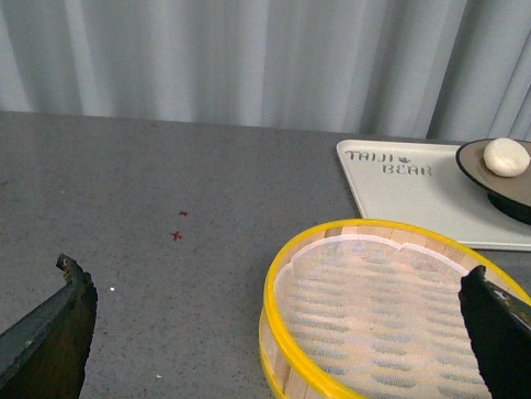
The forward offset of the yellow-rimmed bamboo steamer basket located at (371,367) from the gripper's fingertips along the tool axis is 5.9 inches.
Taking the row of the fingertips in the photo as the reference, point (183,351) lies below it.
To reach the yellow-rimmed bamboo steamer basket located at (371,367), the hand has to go right.
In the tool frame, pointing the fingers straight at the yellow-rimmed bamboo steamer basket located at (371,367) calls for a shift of 3.8 inches to the right and 8.4 inches down.
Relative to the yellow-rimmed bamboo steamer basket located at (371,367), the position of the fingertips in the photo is higher.
